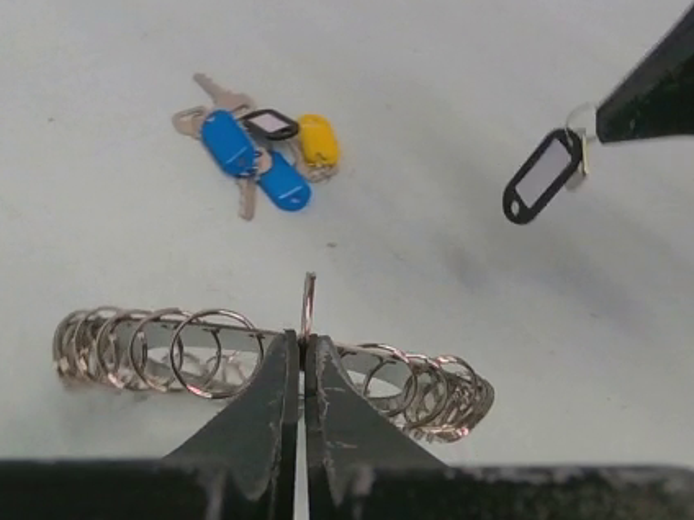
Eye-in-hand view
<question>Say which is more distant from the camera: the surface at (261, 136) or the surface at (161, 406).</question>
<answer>The surface at (261, 136)</answer>
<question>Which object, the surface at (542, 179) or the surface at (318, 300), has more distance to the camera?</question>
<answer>The surface at (318, 300)</answer>
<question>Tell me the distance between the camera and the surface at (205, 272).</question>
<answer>Approximately 31.7 centimetres</answer>
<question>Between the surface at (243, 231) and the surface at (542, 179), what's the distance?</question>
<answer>Approximately 15.3 centimetres</answer>
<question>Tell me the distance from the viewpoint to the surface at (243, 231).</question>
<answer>Approximately 33.8 centimetres</answer>
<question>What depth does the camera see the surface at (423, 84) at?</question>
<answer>Approximately 45.6 centimetres</answer>
